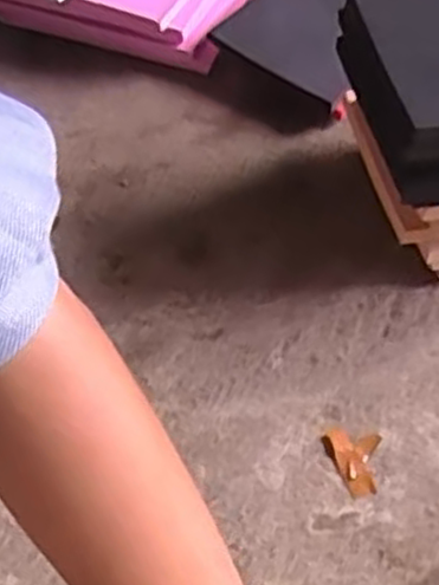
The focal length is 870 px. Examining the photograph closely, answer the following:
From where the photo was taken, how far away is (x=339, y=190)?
733 millimetres

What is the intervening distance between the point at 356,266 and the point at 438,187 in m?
0.135

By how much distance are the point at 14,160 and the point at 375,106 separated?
1.212 ft

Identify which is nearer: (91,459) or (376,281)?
(91,459)

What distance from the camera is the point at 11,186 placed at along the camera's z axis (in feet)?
0.820

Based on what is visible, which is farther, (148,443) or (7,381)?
(148,443)

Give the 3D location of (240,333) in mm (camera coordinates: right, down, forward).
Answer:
(15, 31, 651)

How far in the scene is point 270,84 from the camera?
77.0 cm

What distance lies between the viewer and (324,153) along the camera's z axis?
75.1cm

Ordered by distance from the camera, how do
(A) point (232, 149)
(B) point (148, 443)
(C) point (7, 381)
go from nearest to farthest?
1. (C) point (7, 381)
2. (B) point (148, 443)
3. (A) point (232, 149)

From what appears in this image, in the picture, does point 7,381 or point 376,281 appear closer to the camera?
point 7,381

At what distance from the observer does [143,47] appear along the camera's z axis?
2.663ft

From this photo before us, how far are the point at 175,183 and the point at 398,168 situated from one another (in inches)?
9.72

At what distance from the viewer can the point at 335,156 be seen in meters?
0.743

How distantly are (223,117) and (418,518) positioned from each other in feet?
1.283

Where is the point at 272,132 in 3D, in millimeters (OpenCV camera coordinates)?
(47, -142, 775)

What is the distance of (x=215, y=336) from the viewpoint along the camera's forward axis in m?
0.653

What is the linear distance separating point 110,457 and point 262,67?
22.30 inches

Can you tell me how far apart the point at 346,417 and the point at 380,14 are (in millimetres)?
275

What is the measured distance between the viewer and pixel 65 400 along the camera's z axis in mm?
260

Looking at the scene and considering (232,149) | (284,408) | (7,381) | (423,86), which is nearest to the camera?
(7,381)

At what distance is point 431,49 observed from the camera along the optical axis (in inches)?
22.46

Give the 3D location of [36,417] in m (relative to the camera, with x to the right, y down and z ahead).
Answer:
(-0.054, 0.037, 0.254)
